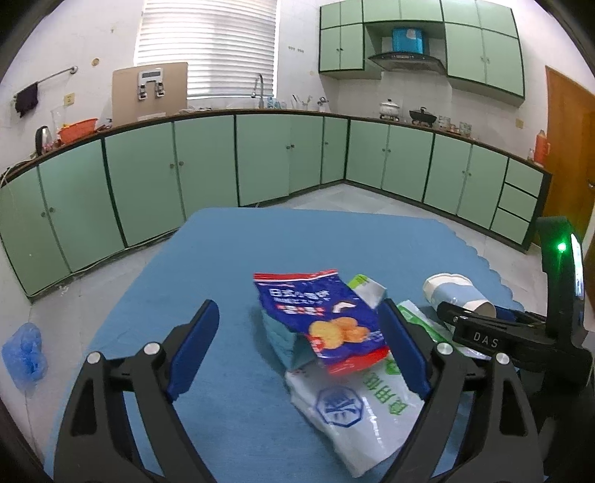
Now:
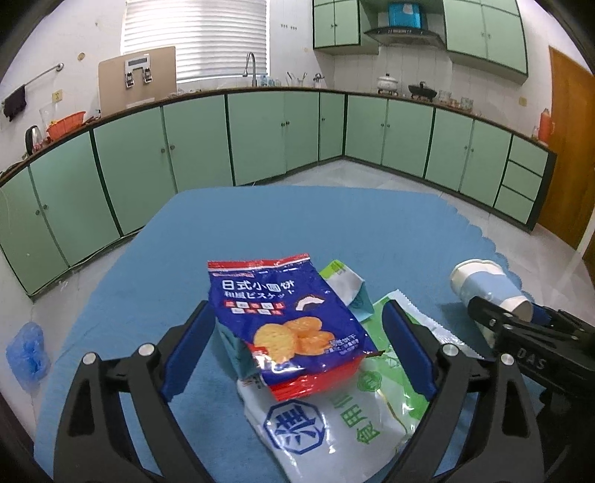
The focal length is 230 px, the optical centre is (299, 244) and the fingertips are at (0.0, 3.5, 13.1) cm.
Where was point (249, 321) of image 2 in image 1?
[301, 319]
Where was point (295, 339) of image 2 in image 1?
[341, 331]
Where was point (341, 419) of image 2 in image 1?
[375, 398]
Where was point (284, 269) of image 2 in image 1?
[317, 281]
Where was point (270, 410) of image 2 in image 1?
[319, 394]
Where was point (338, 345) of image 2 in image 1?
[372, 335]
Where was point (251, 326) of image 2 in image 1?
[304, 323]
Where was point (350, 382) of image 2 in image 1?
[380, 368]
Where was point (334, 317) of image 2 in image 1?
[365, 316]
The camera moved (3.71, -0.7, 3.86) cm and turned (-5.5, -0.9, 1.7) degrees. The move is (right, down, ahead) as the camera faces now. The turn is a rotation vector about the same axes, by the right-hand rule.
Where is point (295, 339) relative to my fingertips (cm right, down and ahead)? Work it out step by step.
Same point in image 1: (341, 331)
Lens distortion: too large to triangulate
Estimated depth: about 12.5 cm
Right of the camera: about -0.3 cm
Down from the camera: about 5.5 cm
From the fingertips = (right, down, depth) - fingertips = (-0.3, 5.5, 12.5) - (0.0, 3.5, 13.1) = (-0.3, 2.0, -0.6) cm
Between the fingers? no
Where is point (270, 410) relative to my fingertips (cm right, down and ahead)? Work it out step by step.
Same point in image 1: (319, 394)
Lens distortion: too large to triangulate
Estimated depth: about 11.3 cm
Right of the camera: about -1.8 cm
Down from the camera: about 10.3 cm
From the fingertips = (right, down, depth) - fingertips = (-1.8, 10.3, 11.3) - (0.0, 3.5, 13.1) = (-1.8, 6.8, -1.8) cm
Between the fingers? no
